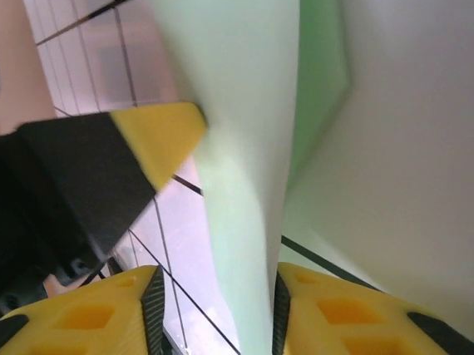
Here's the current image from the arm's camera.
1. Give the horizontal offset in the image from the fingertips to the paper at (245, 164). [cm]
right: 1.2cm
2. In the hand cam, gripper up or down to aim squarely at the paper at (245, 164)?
up
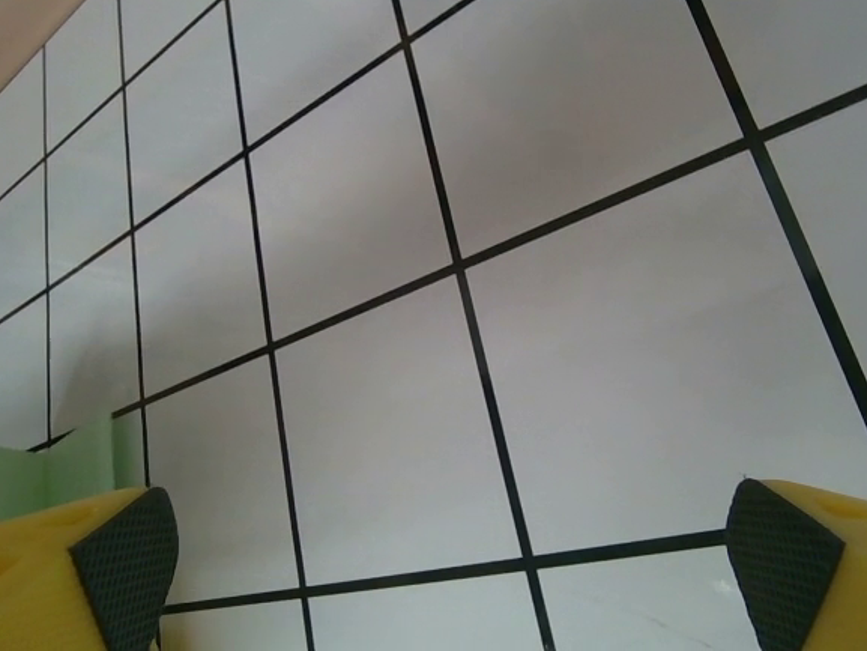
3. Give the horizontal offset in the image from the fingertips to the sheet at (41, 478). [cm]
left: 23.8cm
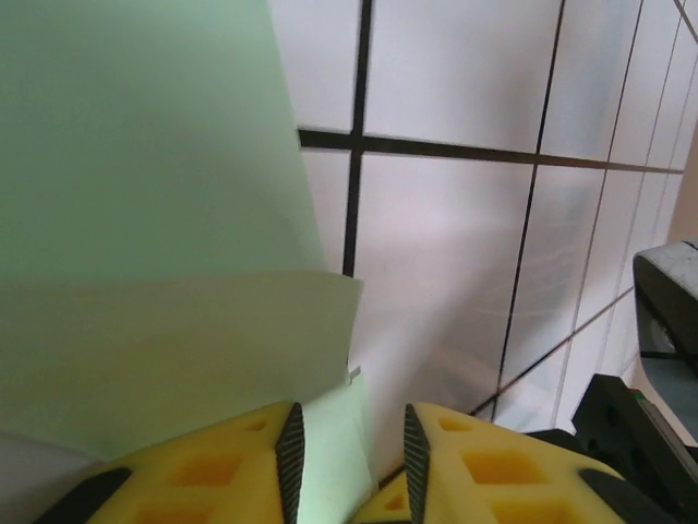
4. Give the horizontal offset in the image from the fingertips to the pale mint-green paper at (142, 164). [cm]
left: 3.1cm
